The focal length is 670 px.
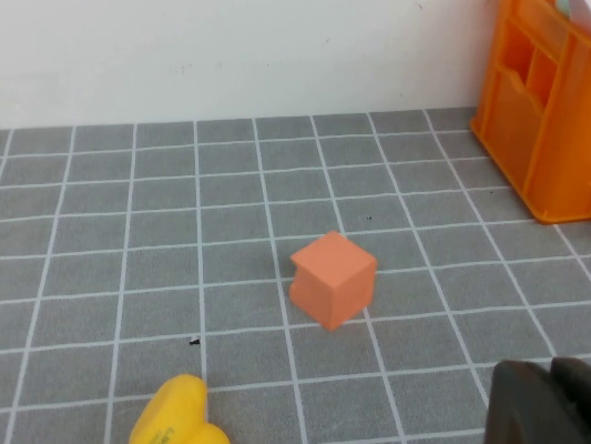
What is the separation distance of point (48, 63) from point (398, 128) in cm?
29.3

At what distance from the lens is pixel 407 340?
1.290 ft

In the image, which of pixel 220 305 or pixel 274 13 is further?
pixel 274 13

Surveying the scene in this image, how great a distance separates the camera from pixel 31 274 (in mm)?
431

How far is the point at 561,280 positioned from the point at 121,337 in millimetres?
279

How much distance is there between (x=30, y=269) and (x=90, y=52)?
195 mm

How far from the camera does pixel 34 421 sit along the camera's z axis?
34.5 cm

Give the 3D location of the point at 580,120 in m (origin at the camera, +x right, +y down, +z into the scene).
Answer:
(0.177, -0.063, 0.426)

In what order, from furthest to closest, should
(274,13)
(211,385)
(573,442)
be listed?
(274,13) > (211,385) > (573,442)

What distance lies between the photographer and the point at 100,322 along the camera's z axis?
1.313 feet

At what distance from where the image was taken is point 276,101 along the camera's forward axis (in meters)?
0.584

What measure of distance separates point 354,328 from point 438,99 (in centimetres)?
28.1

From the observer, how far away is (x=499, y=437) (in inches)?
4.20

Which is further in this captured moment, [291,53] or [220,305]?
[291,53]

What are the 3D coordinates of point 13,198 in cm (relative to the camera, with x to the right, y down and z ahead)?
(-20.9, -1.8, 49.5)

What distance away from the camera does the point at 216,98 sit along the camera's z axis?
0.576m

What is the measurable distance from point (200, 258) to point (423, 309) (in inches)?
5.87

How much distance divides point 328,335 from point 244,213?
0.129 m

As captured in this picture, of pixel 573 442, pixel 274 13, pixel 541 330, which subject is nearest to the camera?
pixel 573 442

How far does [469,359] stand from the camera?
0.384 meters

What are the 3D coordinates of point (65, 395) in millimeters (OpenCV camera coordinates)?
(-123, 94, 358)

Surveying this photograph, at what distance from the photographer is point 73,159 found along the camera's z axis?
53.7 centimetres

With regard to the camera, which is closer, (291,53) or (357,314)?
(357,314)
